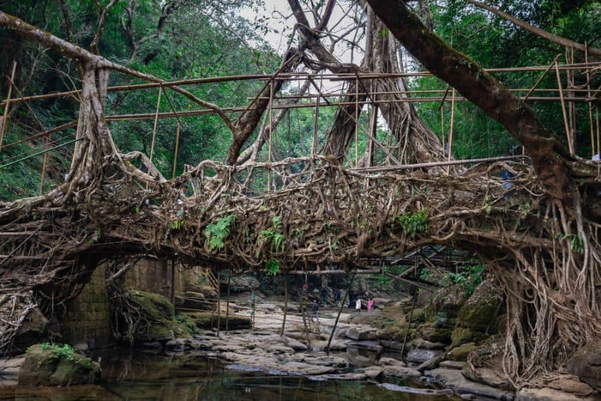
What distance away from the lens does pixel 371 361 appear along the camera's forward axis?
1282 cm

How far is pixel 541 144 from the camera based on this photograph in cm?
670

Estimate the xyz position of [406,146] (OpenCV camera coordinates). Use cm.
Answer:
(228, -117, 1117)

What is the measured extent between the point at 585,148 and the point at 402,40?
814 centimetres

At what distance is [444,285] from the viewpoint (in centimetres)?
1465

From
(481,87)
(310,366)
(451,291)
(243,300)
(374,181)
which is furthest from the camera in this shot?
(243,300)

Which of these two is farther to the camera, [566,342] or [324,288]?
[324,288]

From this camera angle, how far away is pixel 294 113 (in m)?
29.0

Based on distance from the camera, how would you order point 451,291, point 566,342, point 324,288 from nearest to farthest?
1. point 566,342
2. point 451,291
3. point 324,288

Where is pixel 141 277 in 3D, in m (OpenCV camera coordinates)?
(-4.73, 2.27, 15.39)

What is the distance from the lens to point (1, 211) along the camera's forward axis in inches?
392

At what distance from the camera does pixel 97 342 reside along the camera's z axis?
12273 mm

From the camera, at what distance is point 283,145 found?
1094 inches

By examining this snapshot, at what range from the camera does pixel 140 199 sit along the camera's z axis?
31.6 feet

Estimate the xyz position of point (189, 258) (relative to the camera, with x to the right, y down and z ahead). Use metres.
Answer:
(-2.10, 1.09, 9.80)

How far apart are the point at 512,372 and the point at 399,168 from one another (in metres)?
3.57

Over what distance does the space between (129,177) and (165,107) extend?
974 cm

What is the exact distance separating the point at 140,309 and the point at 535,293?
32.1 ft

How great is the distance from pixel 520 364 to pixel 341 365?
4.30 meters

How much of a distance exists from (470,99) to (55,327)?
28.9 feet

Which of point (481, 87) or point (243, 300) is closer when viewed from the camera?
point (481, 87)

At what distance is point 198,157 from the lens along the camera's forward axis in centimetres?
1956

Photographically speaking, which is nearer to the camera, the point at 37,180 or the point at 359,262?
the point at 359,262
